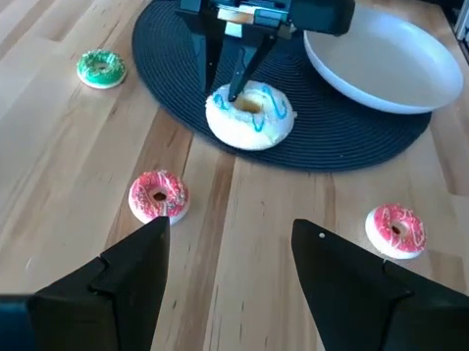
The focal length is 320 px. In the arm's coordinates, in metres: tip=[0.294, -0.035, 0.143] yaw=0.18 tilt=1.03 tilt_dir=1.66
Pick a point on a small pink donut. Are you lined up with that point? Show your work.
Small pink donut: pixel (395, 230)
Where the gripper would land if lowered straight down: (193, 333)
Error right in the picture ~ 0.171 m
Error up in the picture ~ 0.083 m
Picture right, in the arm's axes = (cos(yaw), sin(yaw)) = (cos(0.18), sin(0.18)) = (0.984, 0.179)
Picture up, in the arm's axes = (-sin(yaw), cos(yaw)) = (-0.179, 0.984)
Move = error right * picture right + error up * picture up = 0.171 * (0.984, 0.179) + 0.083 * (-0.179, 0.984) = (0.153, 0.112) m
Goal = tip + move = (0.294, -0.035) + (0.153, 0.112) = (0.447, 0.077) m
Length of the move = sqrt(0.153**2 + 0.112**2) = 0.190 m
Lined up (within 0.02 m)? 0.190 >= 0.02, so no
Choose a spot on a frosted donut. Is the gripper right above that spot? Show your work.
Frosted donut: pixel (251, 123)
Where the gripper would land if lowered straight down: (193, 333)
Error right in the picture ~ 0.043 m
Error up in the picture ~ 0.172 m
Picture right, in the arm's axes = (cos(yaw), sin(yaw)) = (cos(0.18), sin(0.18)) = (0.984, 0.179)
Picture up, in the arm's axes = (-sin(yaw), cos(yaw)) = (-0.179, 0.984)
Move = error right * picture right + error up * picture up = 0.043 * (0.984, 0.179) + 0.172 * (-0.179, 0.984) = (0.012, 0.177) m
Goal = tip + move = (0.294, -0.035) + (0.012, 0.177) = (0.306, 0.142) m
Length of the move = sqrt(0.012**2 + 0.177**2) = 0.177 m
Lined up (within 0.02 m)? 0.177 >= 0.02, so no
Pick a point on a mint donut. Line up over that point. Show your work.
Mint donut: pixel (101, 69)
Where the gripper would land if lowered straight down: (193, 333)
Error right in the picture ~ -0.108 m
Error up in the picture ~ 0.243 m
Picture right, in the arm's axes = (cos(yaw), sin(yaw)) = (cos(0.18), sin(0.18)) = (0.984, 0.179)
Picture up, in the arm's axes = (-sin(yaw), cos(yaw)) = (-0.179, 0.984)
Move = error right * picture right + error up * picture up = -0.108 * (0.984, 0.179) + 0.243 * (-0.179, 0.984) = (-0.150, 0.220) m
Goal = tip + move = (0.294, -0.035) + (-0.150, 0.220) = (0.144, 0.185) m
Length of the move = sqrt((-0.150)**2 + 0.220**2) = 0.266 m
Already lined up (within 0.02 m)? 0.266 >= 0.02, so no
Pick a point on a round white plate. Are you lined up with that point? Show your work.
Round white plate: pixel (387, 64)
Where the gripper would land if lowered straight down: (193, 333)
Error right in the picture ~ 0.247 m
Error up in the picture ~ 0.333 m
Picture right, in the arm's axes = (cos(yaw), sin(yaw)) = (cos(0.18), sin(0.18)) = (0.984, 0.179)
Picture up, in the arm's axes = (-sin(yaw), cos(yaw)) = (-0.179, 0.984)
Move = error right * picture right + error up * picture up = 0.247 * (0.984, 0.179) + 0.333 * (-0.179, 0.984) = (0.183, 0.372) m
Goal = tip + move = (0.294, -0.035) + (0.183, 0.372) = (0.477, 0.337) m
Length of the move = sqrt(0.183**2 + 0.372**2) = 0.415 m
Lined up (within 0.02 m)? 0.415 >= 0.02, so no
